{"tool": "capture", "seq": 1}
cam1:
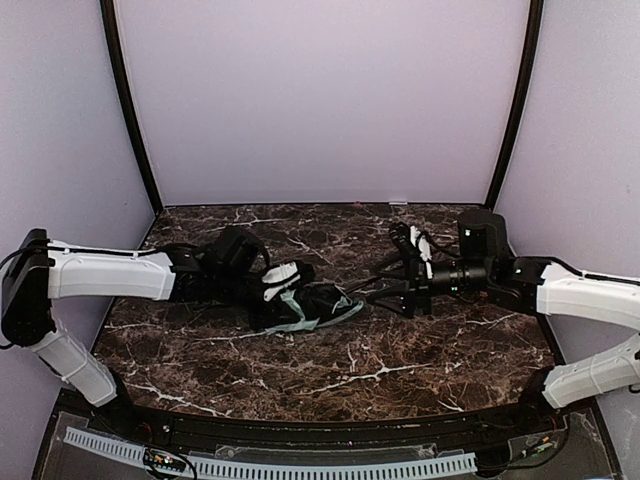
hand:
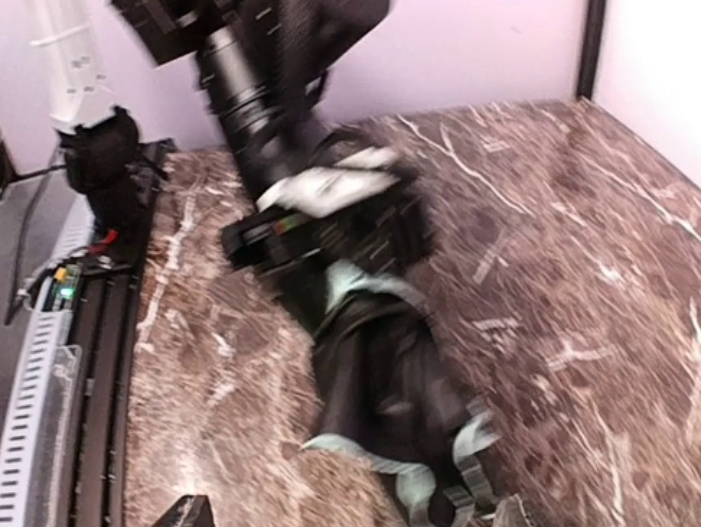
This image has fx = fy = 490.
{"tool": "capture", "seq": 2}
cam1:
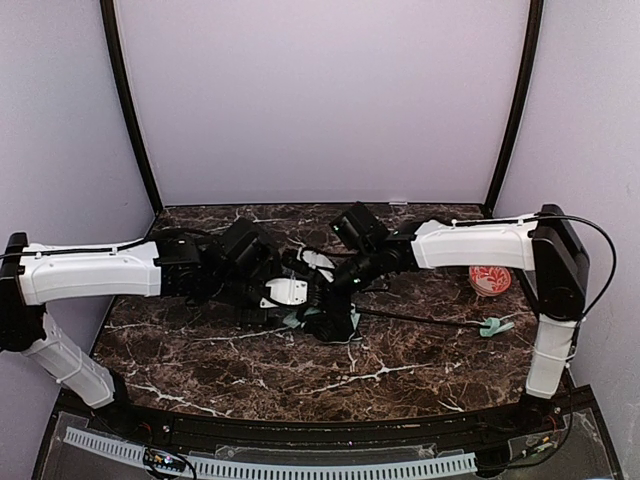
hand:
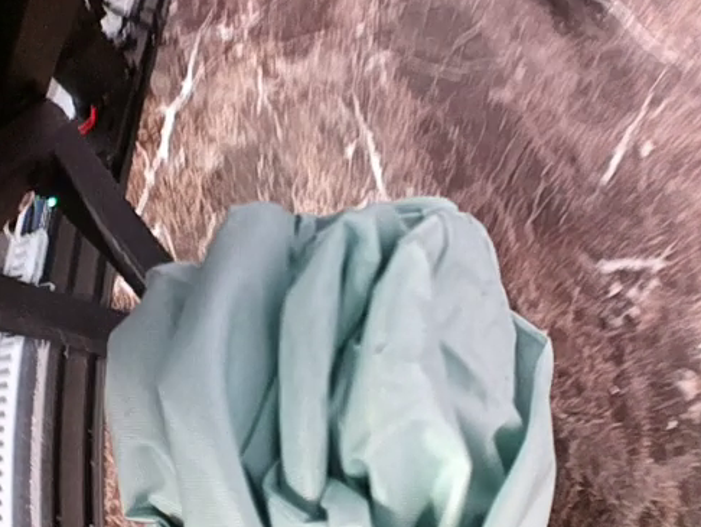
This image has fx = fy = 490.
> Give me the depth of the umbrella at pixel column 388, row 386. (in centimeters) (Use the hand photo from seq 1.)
20.9 centimeters, roughly.
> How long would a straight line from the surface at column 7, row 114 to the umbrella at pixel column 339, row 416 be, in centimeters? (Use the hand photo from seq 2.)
Best guess: 10.6 centimeters.
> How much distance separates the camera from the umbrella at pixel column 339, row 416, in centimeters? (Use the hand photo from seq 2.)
The umbrella at pixel column 339, row 416 sits about 6.8 centimeters away.
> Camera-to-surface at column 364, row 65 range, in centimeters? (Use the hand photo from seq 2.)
The depth is 34.1 centimeters.
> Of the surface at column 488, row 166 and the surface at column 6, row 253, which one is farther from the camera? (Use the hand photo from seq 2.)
The surface at column 6, row 253 lies farther out.
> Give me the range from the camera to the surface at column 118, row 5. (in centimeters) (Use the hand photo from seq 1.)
Roughly 23.7 centimeters from the viewpoint.
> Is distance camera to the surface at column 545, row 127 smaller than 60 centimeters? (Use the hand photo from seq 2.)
Yes.
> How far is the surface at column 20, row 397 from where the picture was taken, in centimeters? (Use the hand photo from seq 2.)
It's 29.0 centimeters away.
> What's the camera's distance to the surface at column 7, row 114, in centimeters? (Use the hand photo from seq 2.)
It's about 9.8 centimeters away.
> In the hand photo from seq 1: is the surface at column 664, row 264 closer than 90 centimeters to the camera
Yes.
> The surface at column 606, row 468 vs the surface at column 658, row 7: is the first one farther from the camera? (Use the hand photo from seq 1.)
No.
